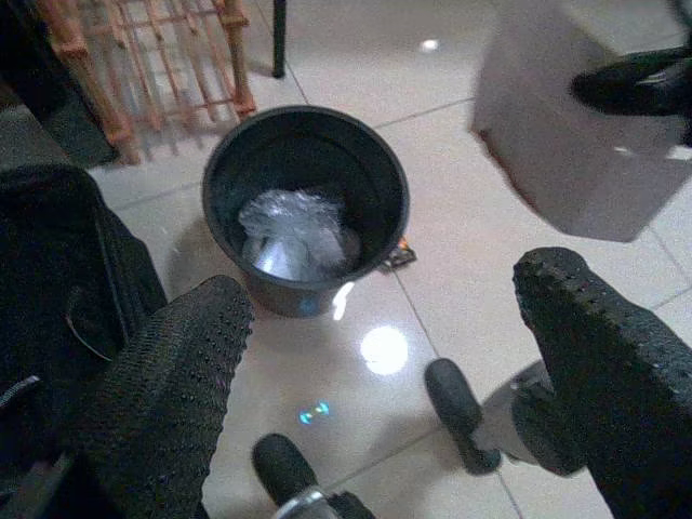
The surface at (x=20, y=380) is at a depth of 46.1 centimeters.
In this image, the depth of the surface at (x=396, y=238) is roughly 51.9 centimeters.
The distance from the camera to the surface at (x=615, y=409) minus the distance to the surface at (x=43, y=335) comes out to -41.6 centimeters.
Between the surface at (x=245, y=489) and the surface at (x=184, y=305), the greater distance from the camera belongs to the surface at (x=245, y=489).
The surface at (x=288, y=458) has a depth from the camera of 63.6 centimeters.
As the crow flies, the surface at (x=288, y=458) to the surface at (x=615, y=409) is 64.1 centimeters.
